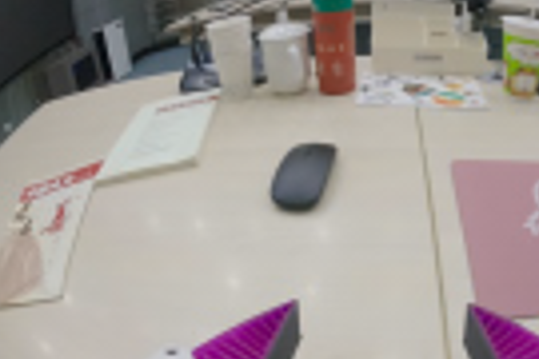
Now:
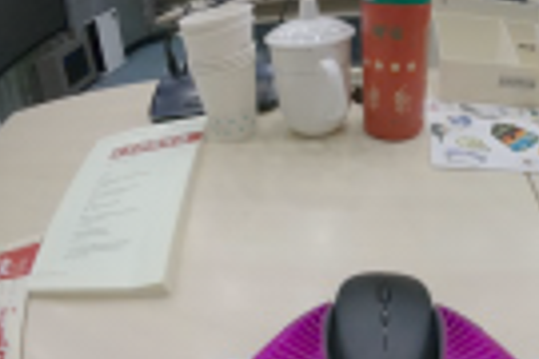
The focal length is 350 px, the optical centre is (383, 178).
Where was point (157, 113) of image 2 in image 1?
[185, 88]
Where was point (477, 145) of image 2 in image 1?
[388, 94]
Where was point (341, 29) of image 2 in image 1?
[301, 29]
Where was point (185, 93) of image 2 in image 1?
[205, 75]
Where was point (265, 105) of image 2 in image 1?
[258, 80]
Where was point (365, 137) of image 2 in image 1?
[318, 94]
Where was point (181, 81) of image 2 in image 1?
[201, 68]
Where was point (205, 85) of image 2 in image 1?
[221, 65]
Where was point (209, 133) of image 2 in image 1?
[223, 96]
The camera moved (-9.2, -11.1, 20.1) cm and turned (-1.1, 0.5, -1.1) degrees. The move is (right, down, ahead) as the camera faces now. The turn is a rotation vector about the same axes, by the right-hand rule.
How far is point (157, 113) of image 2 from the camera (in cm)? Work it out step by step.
Match in image 1: (185, 88)
Lens distortion: too large to triangulate
Estimated depth ≈ 39.4 cm
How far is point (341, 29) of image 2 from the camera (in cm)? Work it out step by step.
Match in image 1: (301, 29)
Lens distortion: too large to triangulate
Estimated depth ≈ 31.5 cm
